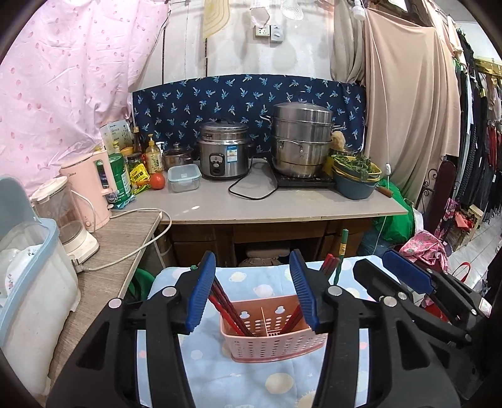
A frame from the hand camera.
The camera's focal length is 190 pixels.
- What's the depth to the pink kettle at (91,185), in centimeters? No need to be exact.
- about 46 cm
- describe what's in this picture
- A cluttered home kitchen with cooking appliances on a counter, a basket on a cloth-covered table in front, clothes hanging on the right, and two black gripper arms with blue tips in the foreground.
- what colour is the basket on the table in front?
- Pink
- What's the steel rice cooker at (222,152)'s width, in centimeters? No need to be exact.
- about 23 cm
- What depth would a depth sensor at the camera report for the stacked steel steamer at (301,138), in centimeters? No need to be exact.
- about 74 cm
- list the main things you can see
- A rice cooker, a stacked steel pot, a kettle, a blender, bottles, a basket with red sticks, a counter, curtains and hanging clothes.
